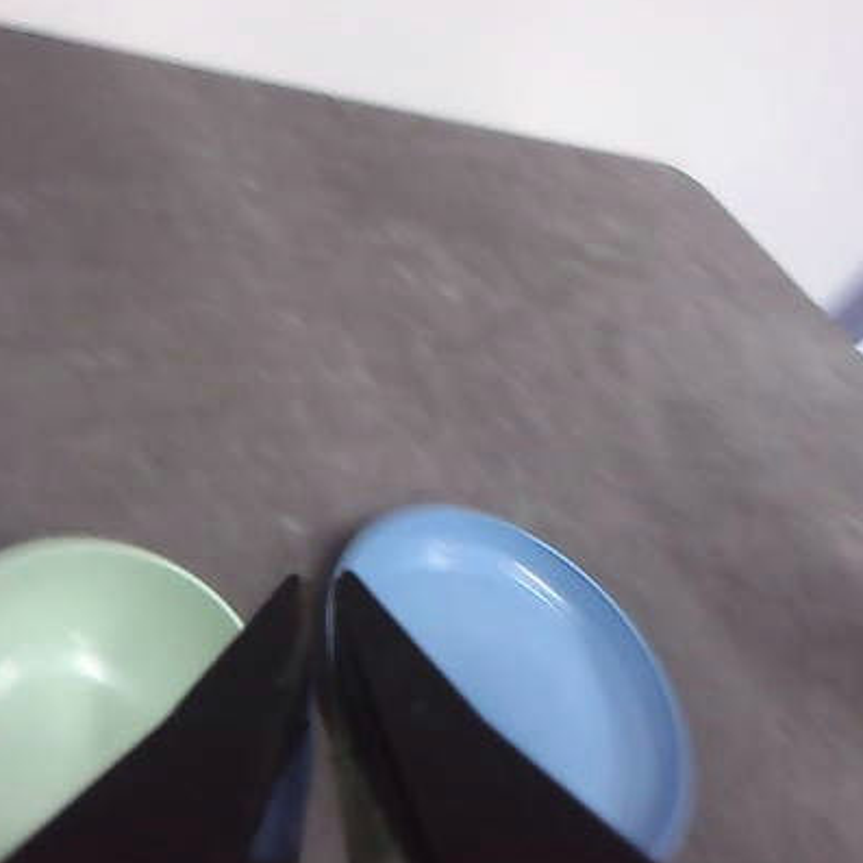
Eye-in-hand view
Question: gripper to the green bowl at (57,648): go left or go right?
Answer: Left, judging by the image.

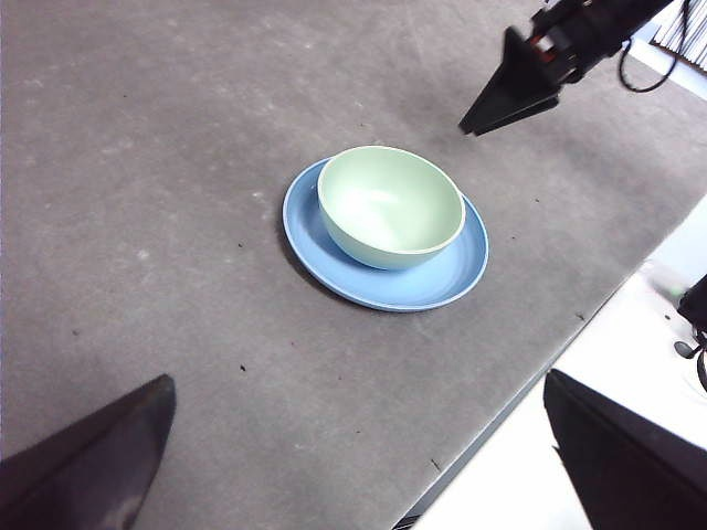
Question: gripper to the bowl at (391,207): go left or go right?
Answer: Right, judging by the image.

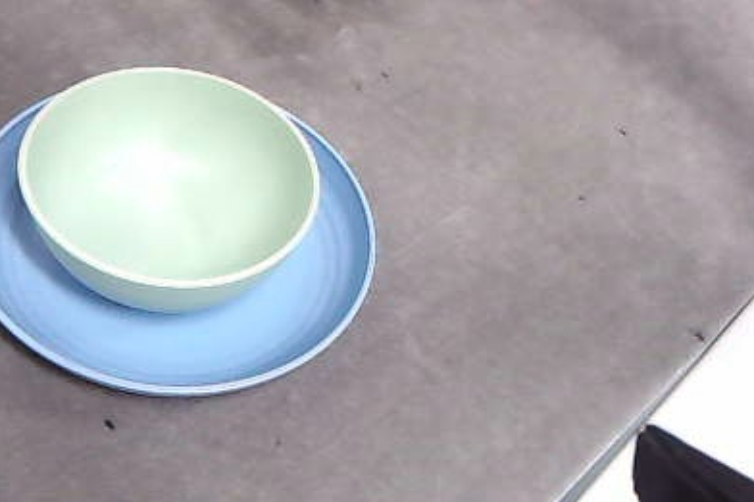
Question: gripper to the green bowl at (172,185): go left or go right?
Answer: Left, judging by the image.

